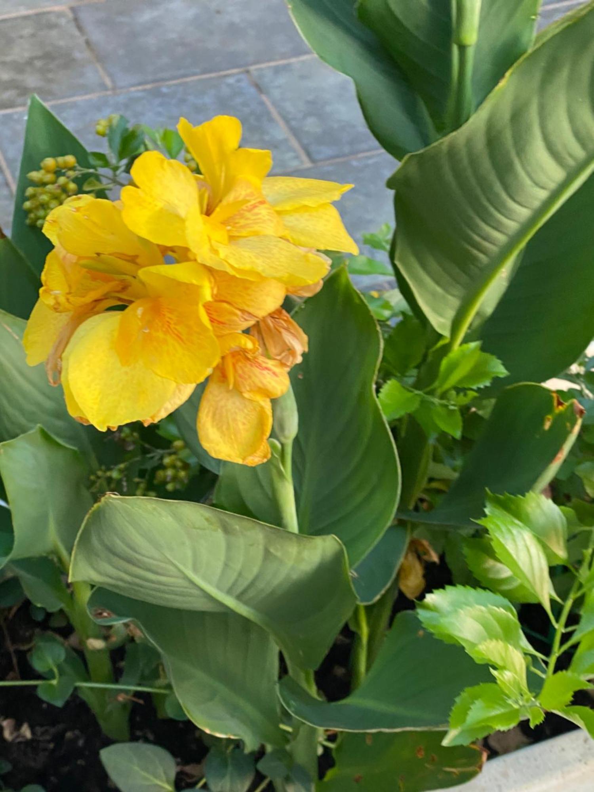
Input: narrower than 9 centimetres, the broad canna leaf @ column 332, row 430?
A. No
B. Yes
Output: A
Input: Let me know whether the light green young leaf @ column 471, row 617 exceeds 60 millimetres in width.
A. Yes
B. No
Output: B
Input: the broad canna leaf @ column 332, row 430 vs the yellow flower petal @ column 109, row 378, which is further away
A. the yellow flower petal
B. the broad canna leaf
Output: B
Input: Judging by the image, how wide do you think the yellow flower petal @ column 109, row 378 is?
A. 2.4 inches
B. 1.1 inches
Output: A
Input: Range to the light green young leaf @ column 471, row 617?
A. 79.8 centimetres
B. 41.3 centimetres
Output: A
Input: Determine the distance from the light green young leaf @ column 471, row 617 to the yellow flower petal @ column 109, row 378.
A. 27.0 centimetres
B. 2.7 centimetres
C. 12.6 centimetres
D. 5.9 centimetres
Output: A
